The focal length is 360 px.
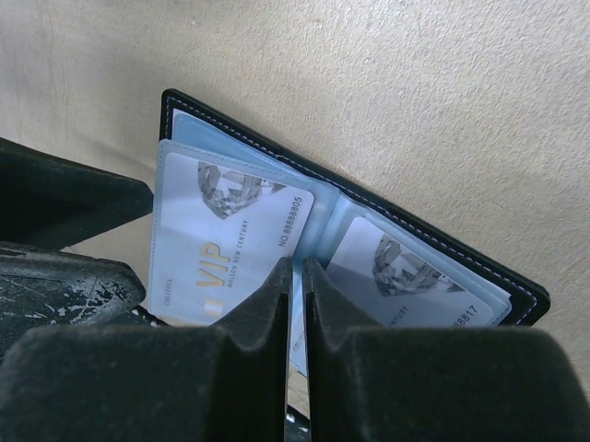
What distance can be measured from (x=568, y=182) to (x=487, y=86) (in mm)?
34

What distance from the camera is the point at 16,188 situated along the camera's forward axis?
0.423 ft

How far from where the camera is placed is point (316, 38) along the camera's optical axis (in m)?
0.11

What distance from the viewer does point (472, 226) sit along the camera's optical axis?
11.3cm

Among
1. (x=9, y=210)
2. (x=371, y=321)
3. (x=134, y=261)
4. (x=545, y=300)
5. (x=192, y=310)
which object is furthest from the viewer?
(x=134, y=261)

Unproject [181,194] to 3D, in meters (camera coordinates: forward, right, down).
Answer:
(0.138, -0.046, -0.012)

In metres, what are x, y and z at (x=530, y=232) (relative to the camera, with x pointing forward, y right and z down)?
(0.106, 0.068, 0.002)

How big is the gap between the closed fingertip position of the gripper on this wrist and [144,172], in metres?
0.10

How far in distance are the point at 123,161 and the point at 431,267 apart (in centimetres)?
16.2

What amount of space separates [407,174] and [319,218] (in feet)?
0.12

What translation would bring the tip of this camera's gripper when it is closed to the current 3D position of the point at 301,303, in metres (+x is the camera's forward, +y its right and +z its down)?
(0.005, 0.001, 0.017)

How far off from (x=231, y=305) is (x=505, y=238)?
0.375 feet

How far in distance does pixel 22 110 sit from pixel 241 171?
182 mm

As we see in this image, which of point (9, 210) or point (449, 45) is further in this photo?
point (9, 210)

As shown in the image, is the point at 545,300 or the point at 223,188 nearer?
the point at 545,300

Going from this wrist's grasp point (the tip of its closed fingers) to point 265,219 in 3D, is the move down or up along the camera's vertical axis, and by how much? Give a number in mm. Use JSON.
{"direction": "up", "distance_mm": 18}

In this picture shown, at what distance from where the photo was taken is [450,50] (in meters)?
0.10

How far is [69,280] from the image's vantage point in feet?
0.30

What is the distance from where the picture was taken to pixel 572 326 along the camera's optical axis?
0.363 ft

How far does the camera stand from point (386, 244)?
0.413 feet

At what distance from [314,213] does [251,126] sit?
0.04m

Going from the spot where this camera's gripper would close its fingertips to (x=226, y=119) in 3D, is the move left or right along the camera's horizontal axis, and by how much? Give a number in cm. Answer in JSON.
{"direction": "left", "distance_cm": 2.8}

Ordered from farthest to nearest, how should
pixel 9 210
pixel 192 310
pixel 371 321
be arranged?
pixel 192 310 → pixel 9 210 → pixel 371 321

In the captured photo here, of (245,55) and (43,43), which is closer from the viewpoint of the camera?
(245,55)

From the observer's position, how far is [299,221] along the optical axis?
137 mm

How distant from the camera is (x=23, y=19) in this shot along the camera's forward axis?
0.18 meters

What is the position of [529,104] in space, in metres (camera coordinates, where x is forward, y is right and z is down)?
(0.093, 0.059, -0.032)
